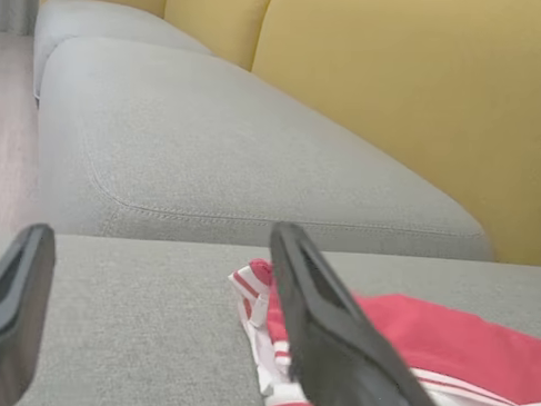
The extra depth of the spot at column 470, row 303 over the spot at column 181, row 362 is 16 cm.
The z-distance from the camera to the sofa backrest @ column 516, row 99 is 84 cm.
The estimated distance from the sofa backrest @ column 516, row 99 to the spot at column 470, row 303 is 49 cm.
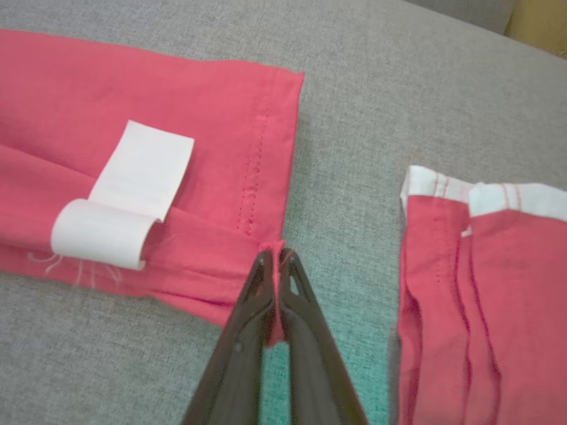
The z-distance from the camera to the white label @ column 124, row 195 is 10 cm.
The estimated distance from the spot at column 346, row 24 to the white label @ column 124, row 195 is 17 cm.
